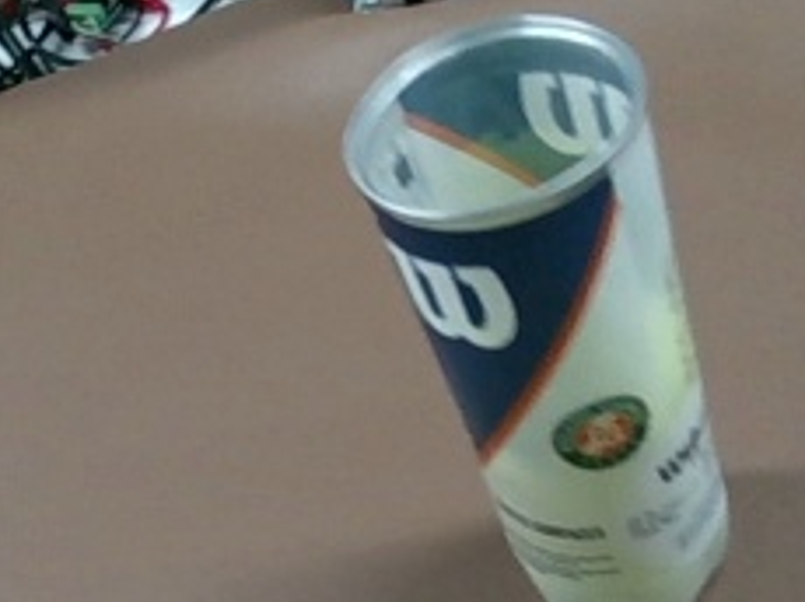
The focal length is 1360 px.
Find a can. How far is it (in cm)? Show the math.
Pixel: (568, 400)
Edges: (431, 355), (685, 304)
Size in the image = sqrt((685 - 431)^2 + (355 - 304)^2) = 259 px
Real size ≈ 7.1 cm
Distance from the camera = focal length * real size / size in the image = 1360 * 7.1 / 259 = 37.3 cm
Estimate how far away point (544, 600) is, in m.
0.494
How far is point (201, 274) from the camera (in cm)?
67.1
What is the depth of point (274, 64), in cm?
75.0
